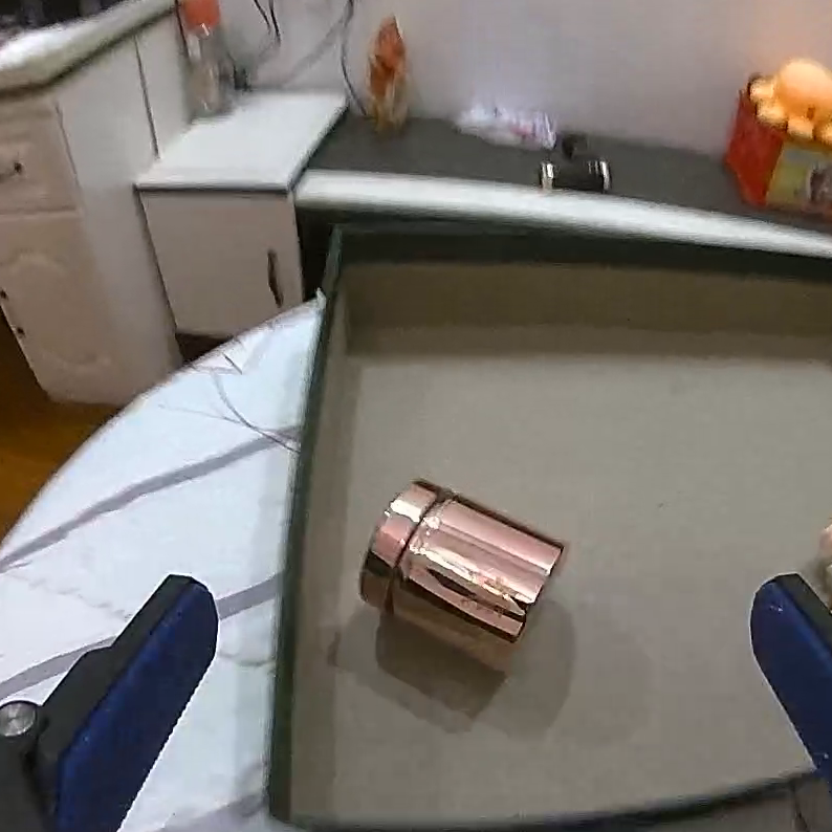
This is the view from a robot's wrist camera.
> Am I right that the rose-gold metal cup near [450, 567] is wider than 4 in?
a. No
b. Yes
a. No
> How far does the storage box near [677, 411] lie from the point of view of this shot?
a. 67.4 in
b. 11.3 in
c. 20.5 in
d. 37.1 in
b. 11.3 in
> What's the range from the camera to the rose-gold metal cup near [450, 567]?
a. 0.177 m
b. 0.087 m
a. 0.177 m
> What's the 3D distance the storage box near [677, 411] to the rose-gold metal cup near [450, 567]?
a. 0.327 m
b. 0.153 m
b. 0.153 m
